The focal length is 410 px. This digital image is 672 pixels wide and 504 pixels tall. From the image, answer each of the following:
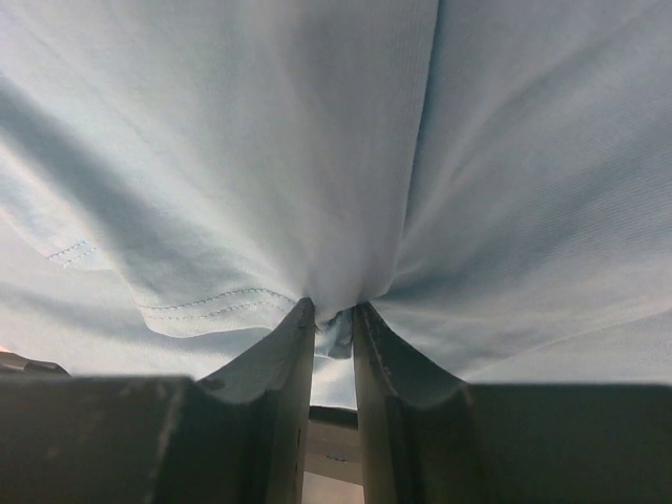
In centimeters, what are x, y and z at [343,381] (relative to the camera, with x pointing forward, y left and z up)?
(19.5, -0.5, -6.0)

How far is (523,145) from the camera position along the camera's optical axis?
8.8cm

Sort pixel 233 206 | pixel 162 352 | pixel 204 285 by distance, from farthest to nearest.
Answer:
pixel 162 352, pixel 204 285, pixel 233 206

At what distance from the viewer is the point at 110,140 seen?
0.125 meters

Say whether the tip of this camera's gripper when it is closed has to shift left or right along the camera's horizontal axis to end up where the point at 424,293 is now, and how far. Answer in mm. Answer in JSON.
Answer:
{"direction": "right", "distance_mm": 30}

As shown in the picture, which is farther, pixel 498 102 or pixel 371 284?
pixel 371 284

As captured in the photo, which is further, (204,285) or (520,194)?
(204,285)

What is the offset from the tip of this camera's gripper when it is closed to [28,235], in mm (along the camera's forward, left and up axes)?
(20, 126, 26)

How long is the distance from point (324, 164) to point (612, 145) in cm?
6.3

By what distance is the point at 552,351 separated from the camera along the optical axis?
14.0cm

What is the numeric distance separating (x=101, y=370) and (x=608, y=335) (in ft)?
1.217

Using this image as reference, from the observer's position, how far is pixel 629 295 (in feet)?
0.339

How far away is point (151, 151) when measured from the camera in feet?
0.403

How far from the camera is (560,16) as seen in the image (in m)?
0.066

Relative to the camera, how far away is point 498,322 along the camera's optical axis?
13.1 centimetres

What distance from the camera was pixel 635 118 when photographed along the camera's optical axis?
0.249 feet

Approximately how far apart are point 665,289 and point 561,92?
0.197ft

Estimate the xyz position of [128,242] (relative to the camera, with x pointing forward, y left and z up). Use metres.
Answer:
(0.146, 0.074, 0.005)

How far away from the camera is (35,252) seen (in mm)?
204

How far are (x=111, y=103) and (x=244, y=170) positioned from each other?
0.041 meters

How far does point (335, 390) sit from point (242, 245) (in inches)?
3.92

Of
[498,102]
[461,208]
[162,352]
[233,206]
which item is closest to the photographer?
[498,102]

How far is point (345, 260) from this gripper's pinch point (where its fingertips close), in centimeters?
2.8

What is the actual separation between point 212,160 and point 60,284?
17.0 cm

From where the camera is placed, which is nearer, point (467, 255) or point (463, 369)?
point (467, 255)

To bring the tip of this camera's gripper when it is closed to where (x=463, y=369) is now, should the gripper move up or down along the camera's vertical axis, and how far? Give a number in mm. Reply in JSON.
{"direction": "down", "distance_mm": 28}

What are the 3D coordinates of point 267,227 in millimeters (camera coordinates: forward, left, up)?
(130, 21, 9)
